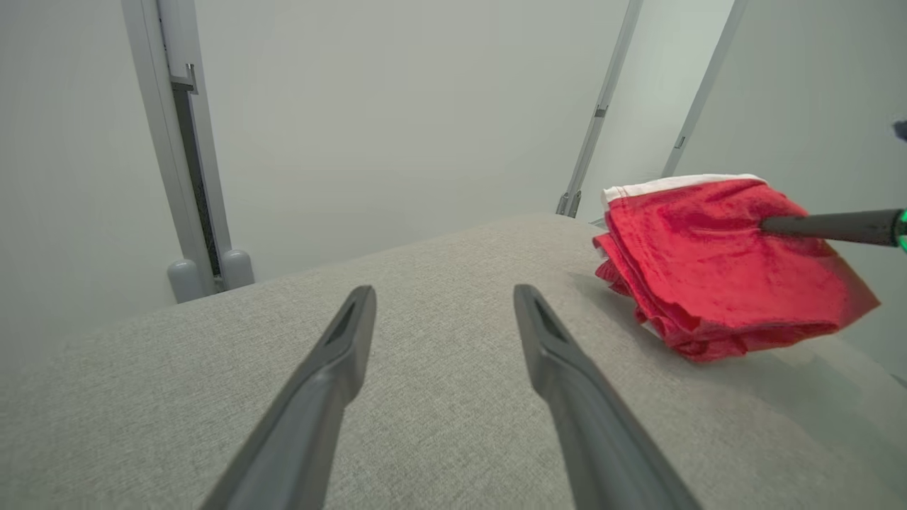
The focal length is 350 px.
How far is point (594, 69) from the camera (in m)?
0.91
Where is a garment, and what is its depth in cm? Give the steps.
Location: (715, 261)
Edges: (718, 174), (748, 352)
Size in the image = √((748 - 718)² + (352 - 174)²) = 181 px
Real size ≈ 14.8 cm
Depth = focal length × real size / size in the image = 350 × 14.8 / 181 = 28.6 cm
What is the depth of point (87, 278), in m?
0.43
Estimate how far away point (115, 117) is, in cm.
38.6
